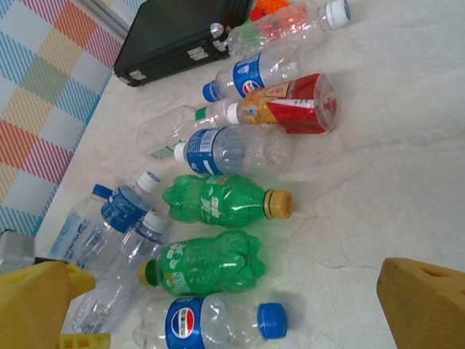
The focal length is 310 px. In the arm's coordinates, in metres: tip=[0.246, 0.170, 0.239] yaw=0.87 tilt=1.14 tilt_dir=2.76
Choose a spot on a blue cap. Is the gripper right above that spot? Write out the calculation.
Blue cap: at (272, 317)
Spot straight below the gripper: (383, 330)
Offset right in the picture ≈ -0.083 m
Offset up in the picture ≈ 0.013 m
Picture right, in the arm's axes = (cos(yaw), sin(yaw)) = (cos(0.87), sin(0.87)) = (0.645, 0.764)
Picture up, in the arm's axes = (-sin(yaw), cos(yaw)) = (-0.764, 0.645)
Move = offset right × picture right + offset up × picture up = -0.083 × (0.645, 0.764) + 0.013 × (-0.764, 0.645) = (-0.063, -0.055) m
New position = tip + move = (0.246, 0.170) + (-0.063, -0.055) = (0.183, 0.115) m
Distance to move = √((-0.063)² + (-0.055)²) = 0.084 m
Lined up (within 0.02 m)? 0.084 ≥ 0.02, so no
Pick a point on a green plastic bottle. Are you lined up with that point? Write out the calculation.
Green plastic bottle: at (198, 266)
Spot straight below the gripper: (383, 330)
Offset right in the picture ≈ -0.149 m
Offset up in the picture ≈ 0.063 m
Picture right, in the arm's axes = (cos(yaw), sin(yaw)) = (cos(0.87), sin(0.87)) = (0.645, 0.764)
Picture up, in the arm's axes = (-sin(yaw), cos(yaw)) = (-0.764, 0.645)
Move = offset right × picture right + offset up × picture up = -0.149 × (0.645, 0.764) + 0.063 × (-0.764, 0.645) = (-0.144, -0.073) m
New position = tip + move = (0.246, 0.170) + (-0.144, -0.073) = (0.102, 0.097) m
Distance to move = √((-0.144)² + (-0.073)²) = 0.161 m
Lined up (within 0.02 m)? 0.161 ≥ 0.02, so no
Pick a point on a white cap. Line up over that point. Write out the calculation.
White cap: at (337, 9)
Spot straight below the gripper: (383, 330)
Offset right in the picture ≈ 0.052 m (as if seen from straight overhead; perspective puts the point's pixel left of the landing spot)
Offset up in the picture ≈ 0.332 m
Picture right, in the arm's axes = (cos(yaw), sin(yaw)) = (cos(0.87), sin(0.87)) = (0.645, 0.764)
Picture up, in the arm's axes = (-sin(yaw), cos(yaw)) = (-0.764, 0.645)
Move = offset right × picture right + offset up × picture up = 0.052 × (0.645, 0.764) + 0.332 × (-0.764, 0.645) = (-0.220, 0.254) m
New position = tip + move = (0.246, 0.170) + (-0.220, 0.254) = (0.026, 0.424) m
Distance to move = √((-0.220)² + 0.254²) = 0.336 m
Lined up to begin with (within 0.02 m)? 0.336 ≥ 0.02, so no
